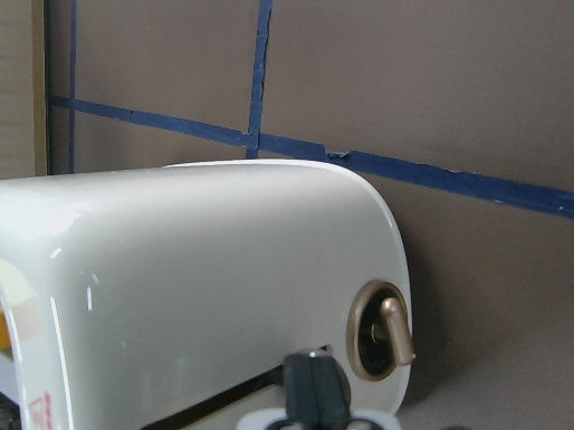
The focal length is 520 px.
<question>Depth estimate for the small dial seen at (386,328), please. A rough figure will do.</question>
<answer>20 cm</answer>
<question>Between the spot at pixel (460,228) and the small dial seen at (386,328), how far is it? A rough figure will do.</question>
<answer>6 cm</answer>
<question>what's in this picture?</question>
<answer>a glossy white rounded appliance, which looks like a toaster, sits on a brownish surface marked with blue tape.</answer>
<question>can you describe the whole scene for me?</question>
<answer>a shiny white appliance with rounded corners lies across the left and middle of the view, with a bronze-coloured knob and a dark lever on its end. the brownish surface around it has strips of blue tape crossing it. part of a dark and pale gripper shows at the bottom edge.</answer>
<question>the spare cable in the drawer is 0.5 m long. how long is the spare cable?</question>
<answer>the spare cable is 0.5 m long.</answer>
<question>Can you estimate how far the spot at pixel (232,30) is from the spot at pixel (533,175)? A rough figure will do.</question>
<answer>19 cm</answer>
